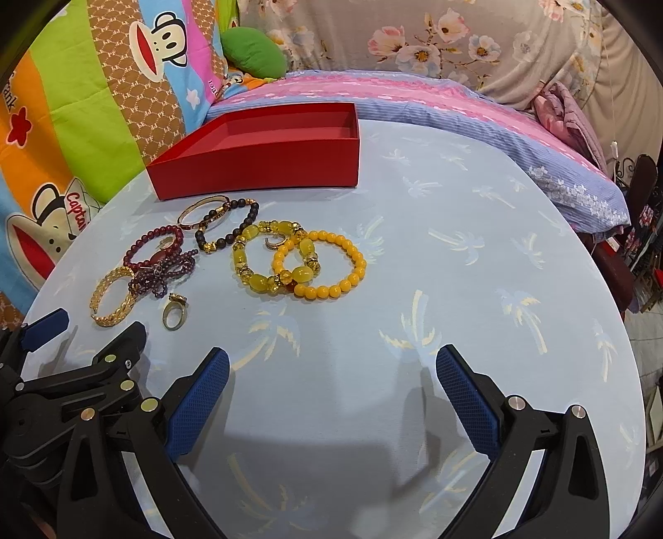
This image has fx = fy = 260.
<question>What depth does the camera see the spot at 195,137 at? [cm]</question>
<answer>That's 30.5 cm.</answer>
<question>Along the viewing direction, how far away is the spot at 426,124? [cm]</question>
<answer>I'd say 45.4 cm.</answer>
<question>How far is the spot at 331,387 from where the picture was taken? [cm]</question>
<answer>12.2 cm or so.</answer>
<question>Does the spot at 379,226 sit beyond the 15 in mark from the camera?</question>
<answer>No</answer>
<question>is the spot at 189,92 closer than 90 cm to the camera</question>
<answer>Yes</answer>
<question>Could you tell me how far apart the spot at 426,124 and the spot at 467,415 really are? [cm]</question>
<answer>Approximately 55.8 cm.</answer>
